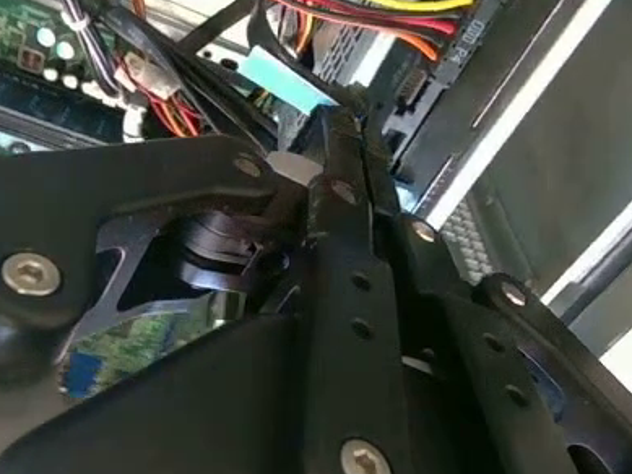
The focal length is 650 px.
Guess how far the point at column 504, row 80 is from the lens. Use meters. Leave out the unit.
0.162
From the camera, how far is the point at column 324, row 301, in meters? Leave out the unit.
0.084
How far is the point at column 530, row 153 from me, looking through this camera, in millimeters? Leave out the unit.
261
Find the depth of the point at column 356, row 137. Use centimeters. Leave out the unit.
14.7
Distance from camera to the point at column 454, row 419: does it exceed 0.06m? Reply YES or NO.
YES
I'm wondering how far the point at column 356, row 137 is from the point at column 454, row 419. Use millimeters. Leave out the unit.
78
